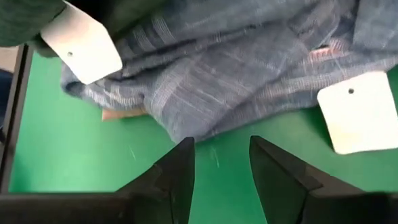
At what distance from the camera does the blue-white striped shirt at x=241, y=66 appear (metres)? ~0.116 m.
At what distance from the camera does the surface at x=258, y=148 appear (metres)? ~0.091 m.
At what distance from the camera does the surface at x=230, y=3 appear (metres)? ~0.104 m.
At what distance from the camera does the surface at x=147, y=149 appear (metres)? ~0.175 m.
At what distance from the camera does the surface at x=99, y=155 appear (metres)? ~0.183 m.
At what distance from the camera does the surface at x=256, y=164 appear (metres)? ~0.095 m.
